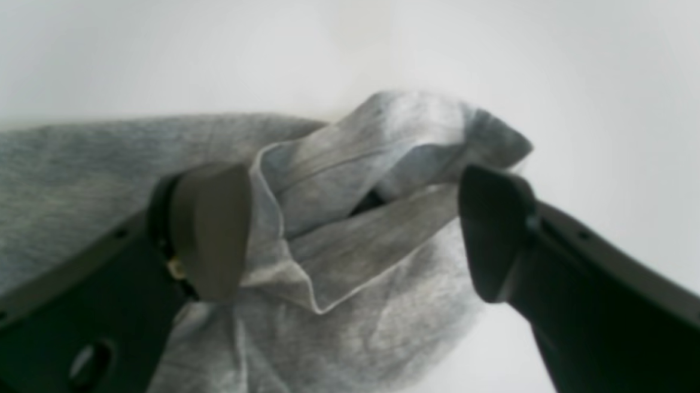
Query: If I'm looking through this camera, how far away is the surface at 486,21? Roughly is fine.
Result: 19cm.
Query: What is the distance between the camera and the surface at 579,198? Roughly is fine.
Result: Maybe 18cm.
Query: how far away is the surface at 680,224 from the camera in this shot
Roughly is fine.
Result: Close to 18cm.
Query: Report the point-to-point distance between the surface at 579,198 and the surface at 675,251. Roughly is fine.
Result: Somewhere around 6cm.
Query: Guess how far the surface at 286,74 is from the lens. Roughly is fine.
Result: About 18cm.
